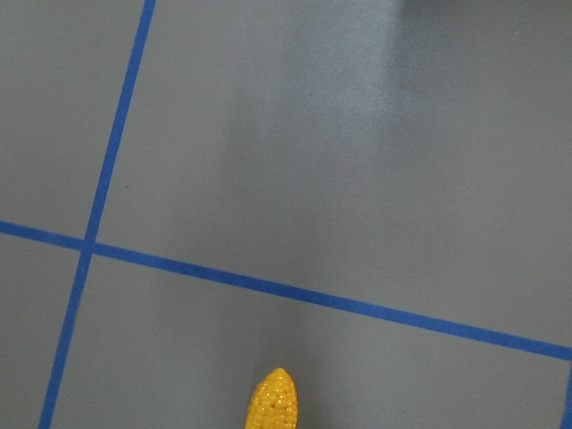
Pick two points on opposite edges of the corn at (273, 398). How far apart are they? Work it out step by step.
Real size ≈ 3.3 cm
Edges: (251, 398), (296, 398)
Size in pixels = 296 − 251 = 45 px
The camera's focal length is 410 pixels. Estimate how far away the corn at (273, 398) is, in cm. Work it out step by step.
Depth = focal length × real size / size in pixels = 410 × 3.3 / 45 = 30.1 cm
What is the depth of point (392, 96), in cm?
32.0
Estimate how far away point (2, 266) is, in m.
0.33
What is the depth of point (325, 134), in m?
0.32
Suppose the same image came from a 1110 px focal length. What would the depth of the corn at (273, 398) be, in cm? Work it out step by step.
Depth = focal length × real size / size in pixels = 1110 × 3.3 / 45 = 81.4 cm
